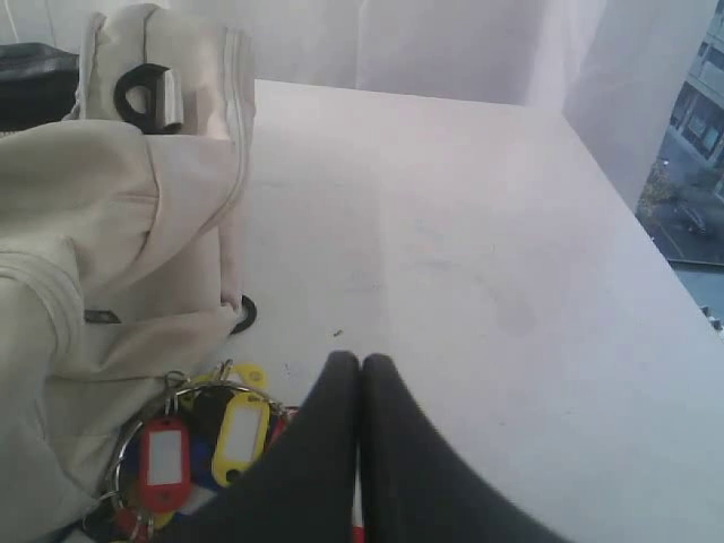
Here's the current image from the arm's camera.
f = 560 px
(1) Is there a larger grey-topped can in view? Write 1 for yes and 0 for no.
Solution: 0
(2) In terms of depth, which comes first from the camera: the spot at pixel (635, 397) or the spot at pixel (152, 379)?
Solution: the spot at pixel (152, 379)
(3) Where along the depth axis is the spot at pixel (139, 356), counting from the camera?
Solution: 27.2 cm
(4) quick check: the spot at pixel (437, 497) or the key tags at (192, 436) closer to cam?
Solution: the spot at pixel (437, 497)
